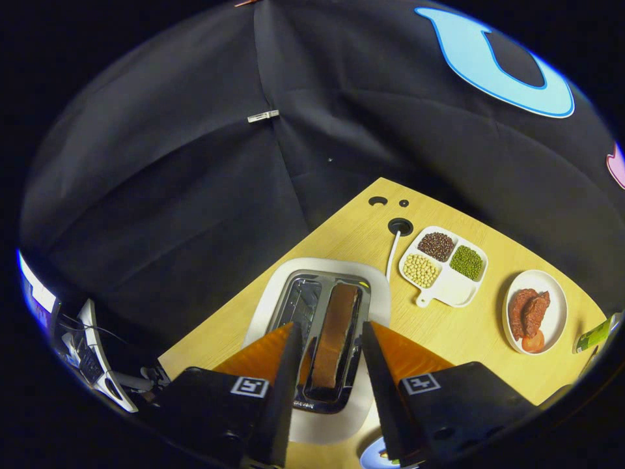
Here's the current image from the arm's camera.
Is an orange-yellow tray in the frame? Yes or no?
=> No
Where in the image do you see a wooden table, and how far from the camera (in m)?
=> (463, 332), 0.249 metres
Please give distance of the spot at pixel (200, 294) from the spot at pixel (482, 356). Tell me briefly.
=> Somewhere around 0.955 metres.
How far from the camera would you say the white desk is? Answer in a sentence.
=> The camera can't see the white desk from here.
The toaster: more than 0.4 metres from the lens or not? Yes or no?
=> No
